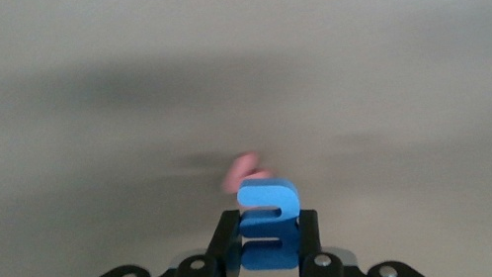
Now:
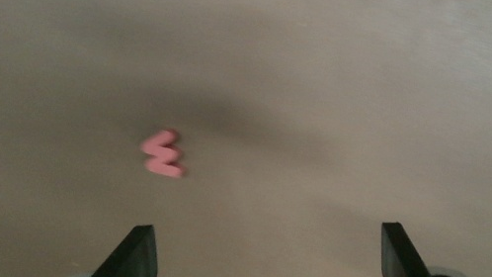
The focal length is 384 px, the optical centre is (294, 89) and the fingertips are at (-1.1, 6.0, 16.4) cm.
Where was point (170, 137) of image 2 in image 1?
[251, 157]
